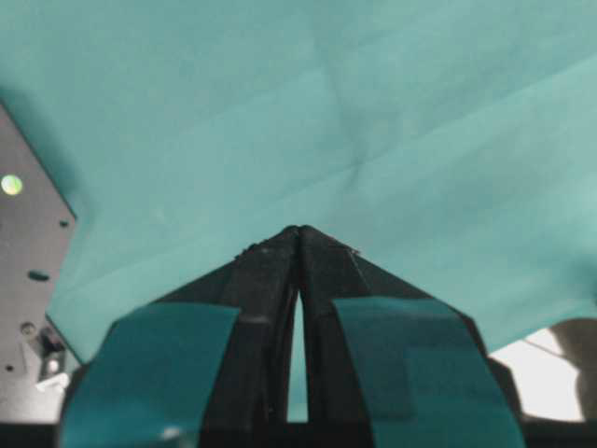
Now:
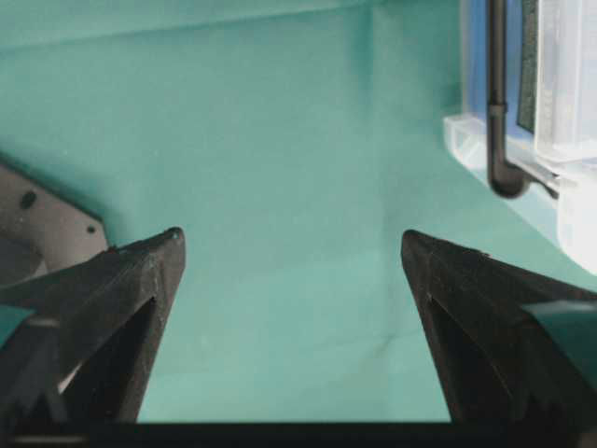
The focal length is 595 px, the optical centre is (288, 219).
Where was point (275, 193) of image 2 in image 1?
[185, 25]
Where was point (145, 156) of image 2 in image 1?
[27, 14]
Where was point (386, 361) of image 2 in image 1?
[359, 193]
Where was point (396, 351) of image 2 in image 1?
[367, 179]
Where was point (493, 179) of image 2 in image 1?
out of view
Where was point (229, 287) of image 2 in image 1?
[168, 147]
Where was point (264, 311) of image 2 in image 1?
[213, 167]
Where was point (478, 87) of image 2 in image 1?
out of view
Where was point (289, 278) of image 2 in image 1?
[229, 123]
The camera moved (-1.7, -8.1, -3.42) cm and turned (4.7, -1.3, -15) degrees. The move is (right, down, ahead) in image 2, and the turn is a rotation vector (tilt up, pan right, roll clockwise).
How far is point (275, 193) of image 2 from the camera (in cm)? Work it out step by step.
Match in image 1: (185, 25)
Lens distortion: small
With the camera's turn undone = (185, 25) rotated by (-4.7, 1.3, 15) degrees = (247, 60)
Shift in y = 60 - 193 = -133 px
Pixels from centre = 60 - 219 = -159 px
Depth = (focal length * move down - pixels from centre * move ahead) / shift = (595 * (-8.1) - (-159) * (-3.42)) / (-133) = (-4819.5 - 543.78) / (-133) = -5363.28 / (-133) = 40.3 cm
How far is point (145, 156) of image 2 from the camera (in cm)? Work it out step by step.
Match in image 1: (27, 14)
Lens distortion: small
With the camera's turn undone = (27, 14) rotated by (-4.7, 1.3, 15) degrees = (103, 12)
Shift in y = 12 - 156 = -144 px
Pixels from centre = 12 - 219 = -207 px
Depth = (focal length * move down - pixels from centre * move ahead) / shift = (595 * (-8.1) - (-207) * (-3.42)) / (-144) = (-4819.5 - 707.94) / (-144) = -5527.44 / (-144) = 38.4 cm
